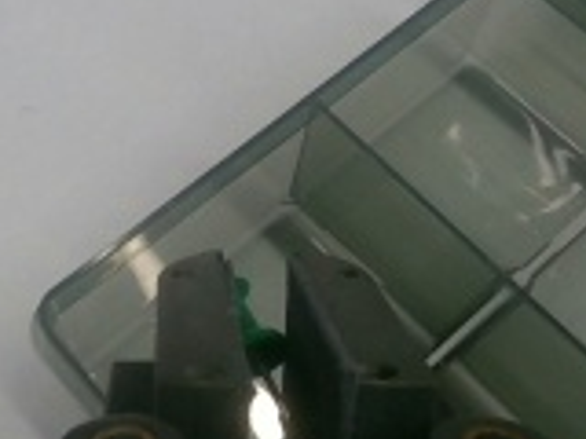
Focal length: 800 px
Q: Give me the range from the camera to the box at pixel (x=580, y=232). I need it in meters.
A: The camera is 0.183 meters from the box at pixel (x=580, y=232).
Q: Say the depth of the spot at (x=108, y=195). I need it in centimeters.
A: Somewhere near 17.9 centimeters.
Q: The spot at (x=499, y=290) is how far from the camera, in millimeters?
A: Approximately 134 millimeters.
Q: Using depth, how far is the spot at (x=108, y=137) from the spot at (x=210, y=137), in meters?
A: My estimate is 0.024 meters.
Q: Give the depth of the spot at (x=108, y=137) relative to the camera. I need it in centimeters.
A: 18.6 centimeters, roughly.
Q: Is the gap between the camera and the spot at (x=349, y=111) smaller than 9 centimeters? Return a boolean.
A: False
